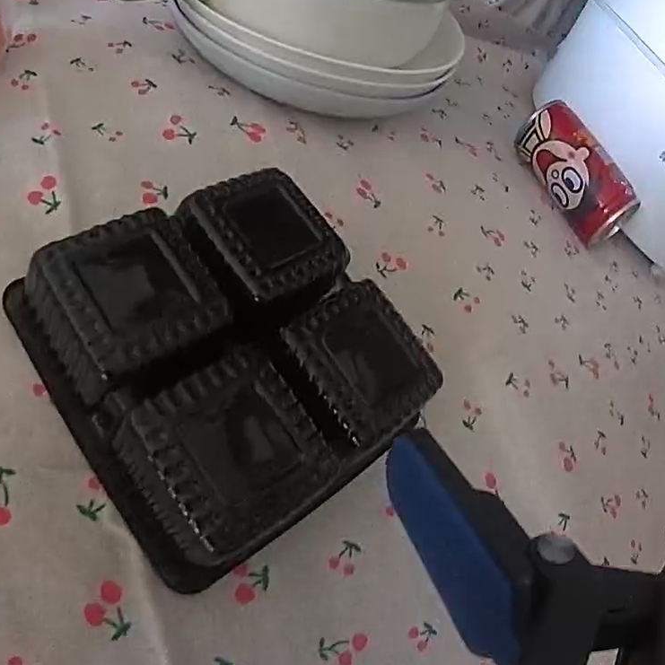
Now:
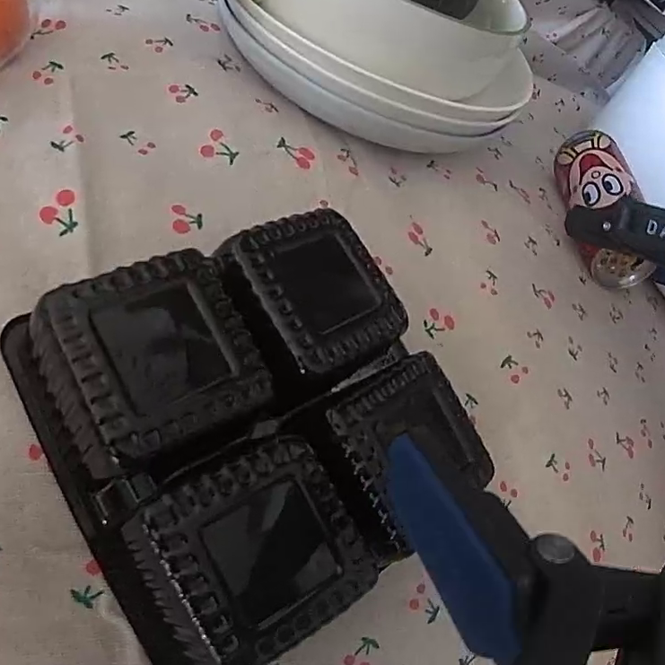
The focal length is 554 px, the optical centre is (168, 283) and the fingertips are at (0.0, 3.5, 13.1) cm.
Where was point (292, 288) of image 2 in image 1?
[241, 232]
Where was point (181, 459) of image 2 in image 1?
[159, 374]
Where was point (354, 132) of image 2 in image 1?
[301, 106]
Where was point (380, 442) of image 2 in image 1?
[327, 350]
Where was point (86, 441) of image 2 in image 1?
[78, 367]
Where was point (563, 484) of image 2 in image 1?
[524, 399]
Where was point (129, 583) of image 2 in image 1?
[126, 491]
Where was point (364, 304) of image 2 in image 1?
[307, 242]
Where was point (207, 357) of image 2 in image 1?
[173, 289]
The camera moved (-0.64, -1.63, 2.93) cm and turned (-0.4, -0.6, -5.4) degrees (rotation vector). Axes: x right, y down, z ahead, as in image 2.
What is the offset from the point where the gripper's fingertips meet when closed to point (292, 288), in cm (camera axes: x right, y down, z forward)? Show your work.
Match in image 1: (241, 232)
Lens distortion: small
Without the rotation = (241, 232) rotated by (0.4, 0.6, 5.4) degrees = (252, 235)
Shift in y = 235 - 288 = -53 px
Pixels from centre = 235 - 283 = -48 px
Depth = (focal length * move down - pixels from centre * move ahead) / shift = (554 * (-1.63) - (-48) * 2.93) / (-53) = (-903.02 - (-140.64)) / (-53) = -762.38 / (-53) = 14.4 cm
Right of the camera = (x - centre x) * depth / focal length = (292 - 168) * 14.4 / 554 = 3.2 cm
Down from the camera = (y - centre y) * depth / focal length = (288 - 283) * 14.4 / 554 = 0.1 cm
Offset = (right, down, depth) - fingertips = (3.2, 0.1, 14.4) - (0.0, 3.5, 13.1) = (3.2, -3.4, 1.3) cm
If I closed now, would that point be between the fingertips? no
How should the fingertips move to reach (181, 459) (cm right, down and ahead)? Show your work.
Match in image 1: (159, 374)
Lens distortion: small
Without the rotation = (159, 374) rotated by (0.4, 0.6, 5.4) degrees = (156, 369)
Shift in y = 369 - 459 = -90 px
Pixels from centre = 369 - 283 = 86 px
Depth = (focal length * move down - pixels from centre * move ahead) / shift = (554 * (-1.63) - 86 * 2.93) / (-90) = (-903.02 - 251.98) / (-90) = -1155 / (-90) = 12.8 cm
Right of the camera = (x - centre x) * depth / focal length = (181 - 168) * 12.8 / 554 = 0.3 cm
Down from the camera = (y - centre y) * depth / focal length = (459 - 283) * 12.8 / 554 = 4.1 cm
Offset = (right, down, depth) - fingertips = (0.3, 4.1, 12.8) - (0.0, 3.5, 13.1) = (0.3, 0.6, -0.3) cm
If I closed now, would that point be between the fingertips? yes
